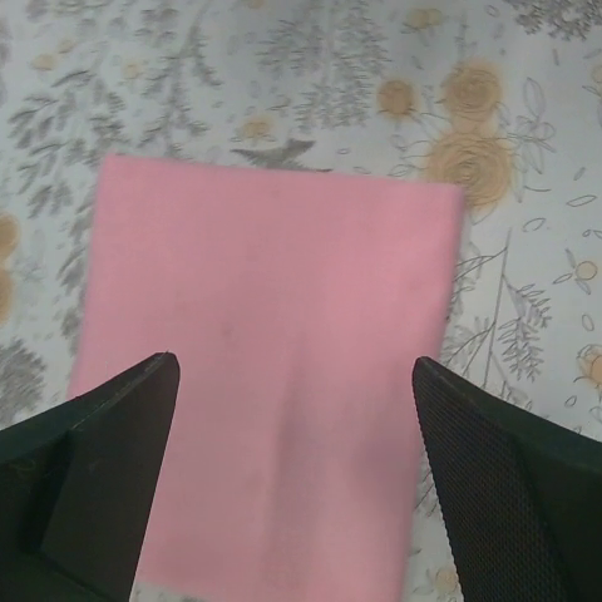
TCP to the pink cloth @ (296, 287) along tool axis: 9.1 centimeters
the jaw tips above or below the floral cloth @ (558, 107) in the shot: below
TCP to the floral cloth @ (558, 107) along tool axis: 15.4 centimeters
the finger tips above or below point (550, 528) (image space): above
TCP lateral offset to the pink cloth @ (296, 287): 0.1 centimeters right
